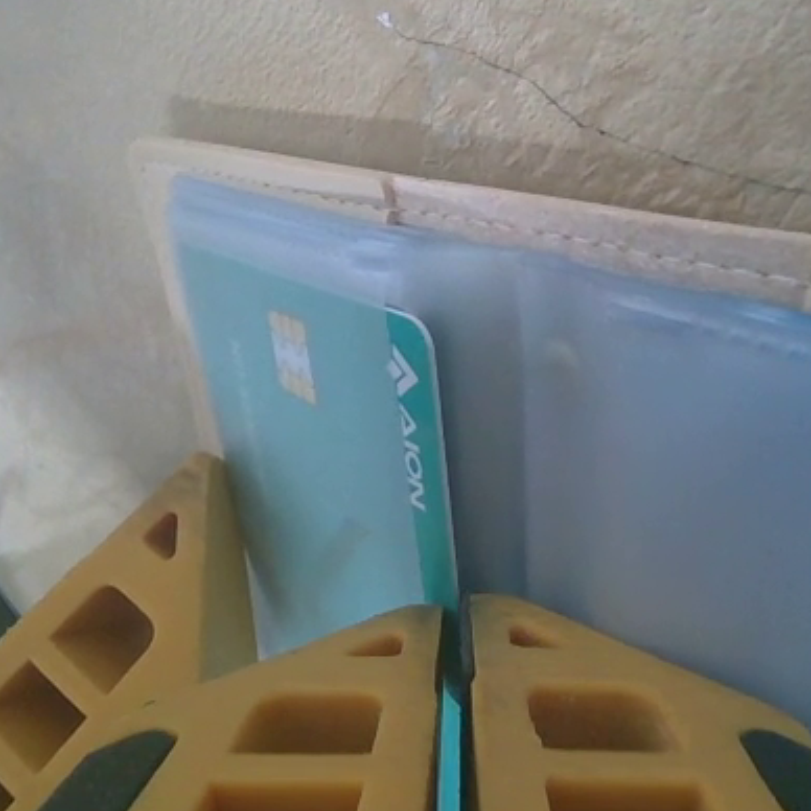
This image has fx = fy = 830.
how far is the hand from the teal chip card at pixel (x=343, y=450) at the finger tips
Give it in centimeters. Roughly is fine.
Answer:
approximately 3 centimeters
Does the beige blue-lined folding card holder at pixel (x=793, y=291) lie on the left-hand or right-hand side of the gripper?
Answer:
right
